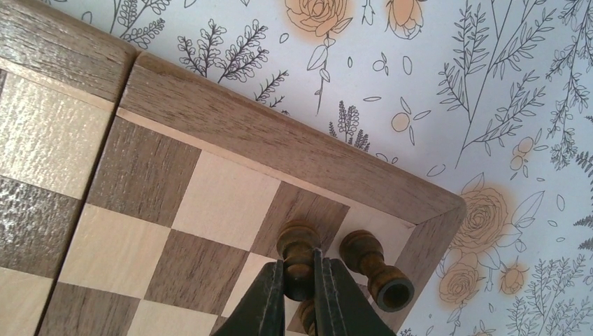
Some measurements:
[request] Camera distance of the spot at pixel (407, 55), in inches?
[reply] 5.3 inches
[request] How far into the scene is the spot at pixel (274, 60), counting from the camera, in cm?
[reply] 12.2 centimeters
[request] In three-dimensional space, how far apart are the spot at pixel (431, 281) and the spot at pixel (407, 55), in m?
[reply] 0.125 meters
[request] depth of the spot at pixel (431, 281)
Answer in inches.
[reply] 6.8 inches
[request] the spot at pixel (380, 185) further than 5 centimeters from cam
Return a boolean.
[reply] True
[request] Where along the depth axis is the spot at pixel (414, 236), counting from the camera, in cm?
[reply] 13.0 centimeters
